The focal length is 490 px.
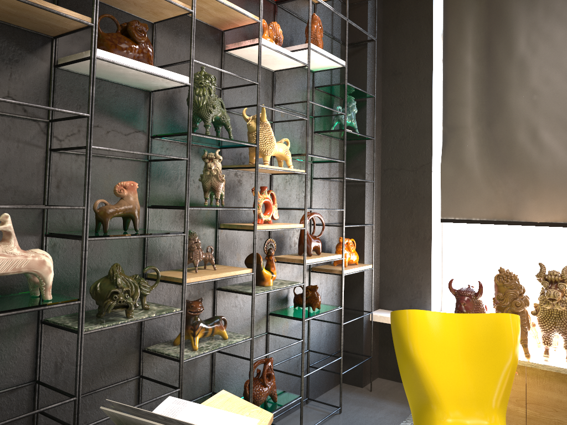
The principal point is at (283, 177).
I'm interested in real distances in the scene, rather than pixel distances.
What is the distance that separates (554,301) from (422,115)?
5.73 feet

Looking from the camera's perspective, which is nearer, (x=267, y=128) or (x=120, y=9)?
(x=120, y=9)

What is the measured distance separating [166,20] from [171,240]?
1.07 metres

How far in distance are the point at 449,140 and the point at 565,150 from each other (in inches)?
31.4

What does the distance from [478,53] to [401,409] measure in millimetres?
2684

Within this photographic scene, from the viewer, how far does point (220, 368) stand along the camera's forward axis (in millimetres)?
2747

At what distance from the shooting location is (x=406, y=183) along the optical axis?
4.01 meters

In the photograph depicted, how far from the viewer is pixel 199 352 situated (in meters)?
2.25

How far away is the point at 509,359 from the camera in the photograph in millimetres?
2392

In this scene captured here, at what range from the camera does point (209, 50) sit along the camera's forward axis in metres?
2.70

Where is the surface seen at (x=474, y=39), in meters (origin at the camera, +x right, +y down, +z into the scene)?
(1.47, -1.06, 3.78)

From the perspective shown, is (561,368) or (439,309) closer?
(561,368)

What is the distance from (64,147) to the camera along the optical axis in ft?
6.54

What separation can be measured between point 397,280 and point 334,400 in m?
1.07

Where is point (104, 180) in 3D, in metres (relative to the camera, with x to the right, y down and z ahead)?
(-0.78, 0.02, 2.15)

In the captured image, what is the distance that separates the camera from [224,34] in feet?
9.18

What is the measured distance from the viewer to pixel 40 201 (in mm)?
1908

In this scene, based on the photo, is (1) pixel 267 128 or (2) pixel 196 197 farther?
(1) pixel 267 128

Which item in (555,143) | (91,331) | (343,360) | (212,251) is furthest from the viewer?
(343,360)

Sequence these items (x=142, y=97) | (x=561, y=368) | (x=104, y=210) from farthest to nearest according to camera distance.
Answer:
(x=561, y=368) > (x=142, y=97) > (x=104, y=210)

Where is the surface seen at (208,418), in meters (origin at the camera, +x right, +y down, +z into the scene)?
(-0.27, 0.88, 1.78)

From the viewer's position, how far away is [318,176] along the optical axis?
366cm

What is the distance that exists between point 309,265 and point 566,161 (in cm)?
191
